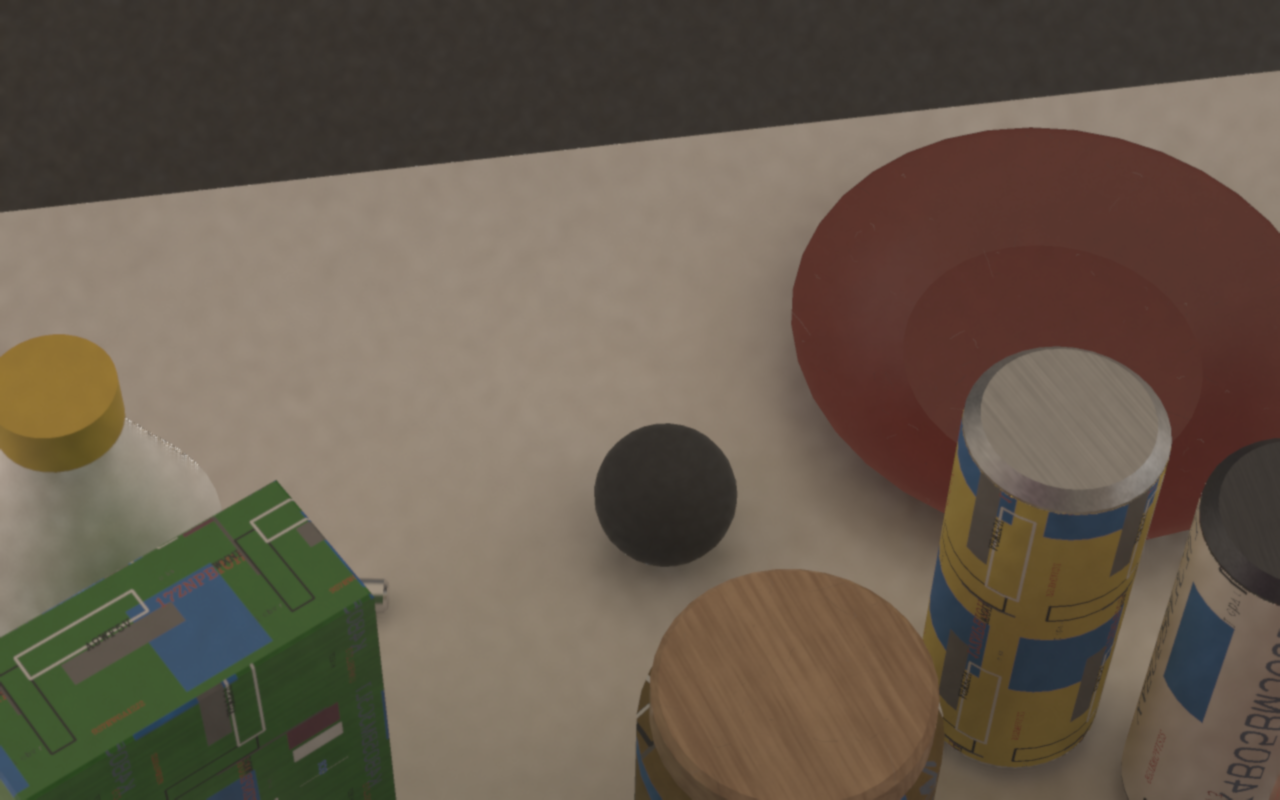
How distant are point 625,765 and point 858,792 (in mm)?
126

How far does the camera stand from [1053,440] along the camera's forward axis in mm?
686

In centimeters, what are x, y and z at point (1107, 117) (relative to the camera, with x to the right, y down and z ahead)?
(16.1, -9.8, 94.0)

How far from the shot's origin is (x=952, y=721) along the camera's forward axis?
2.528 feet

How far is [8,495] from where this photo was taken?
0.631 metres

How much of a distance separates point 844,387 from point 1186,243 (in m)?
0.132

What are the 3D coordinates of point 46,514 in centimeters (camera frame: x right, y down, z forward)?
(-13.7, 2.6, 62.7)

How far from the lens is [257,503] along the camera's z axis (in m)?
0.614

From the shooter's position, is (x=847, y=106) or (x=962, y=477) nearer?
(x=962, y=477)

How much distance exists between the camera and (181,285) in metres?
0.887

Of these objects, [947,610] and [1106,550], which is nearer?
[1106,550]

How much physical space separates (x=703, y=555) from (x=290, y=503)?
21.8cm

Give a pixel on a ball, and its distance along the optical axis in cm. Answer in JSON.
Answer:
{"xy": [665, 495], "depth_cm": 79.1}

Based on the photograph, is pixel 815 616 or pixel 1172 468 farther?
pixel 1172 468

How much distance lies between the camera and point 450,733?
78.5 cm

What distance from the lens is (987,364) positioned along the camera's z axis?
2.845 feet

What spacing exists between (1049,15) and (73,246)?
678 mm

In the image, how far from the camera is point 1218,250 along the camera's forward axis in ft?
2.903
